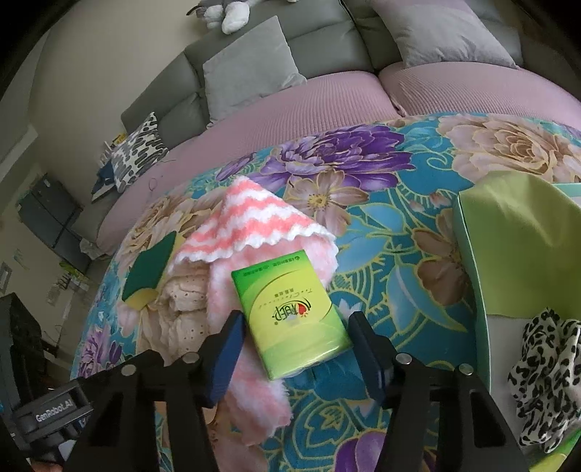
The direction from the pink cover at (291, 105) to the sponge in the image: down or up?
down
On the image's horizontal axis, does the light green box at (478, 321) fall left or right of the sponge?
right
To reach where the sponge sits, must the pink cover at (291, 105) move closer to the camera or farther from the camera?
closer
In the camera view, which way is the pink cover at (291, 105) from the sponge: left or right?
right
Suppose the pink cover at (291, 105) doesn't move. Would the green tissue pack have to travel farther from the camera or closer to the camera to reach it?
farther
